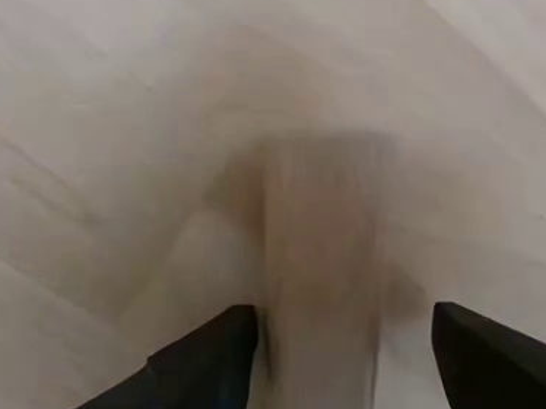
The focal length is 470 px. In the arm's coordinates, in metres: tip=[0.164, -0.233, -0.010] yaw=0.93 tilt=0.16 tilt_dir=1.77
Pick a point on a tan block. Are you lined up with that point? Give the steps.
Tan block: at (318, 300)
Spot straight below the gripper: (341, 322)
Gap right in the picture ≈ -0.006 m
Gap up in the picture ≈ 0.008 m
Picture right, in the arm's axes = (cos(yaw), sin(yaw)) = (cos(0.93), sin(0.93)) = (0.598, 0.802)
Picture up, in the arm's axes = (-sin(yaw), cos(yaw)) = (-0.802, 0.598)
Move = gap right × picture right + gap up × picture up = -0.006 × (0.598, 0.802) + 0.008 × (-0.802, 0.598) = (-0.010, 0.000) m
Goal = tip + move = (0.164, -0.233) + (-0.010, 0.000) = (0.154, -0.233) m
Distance to move = √((-0.010)² + 0.000²) = 0.010 m
Lined up (within 0.02 m)? 0.010 < 0.02, so yes
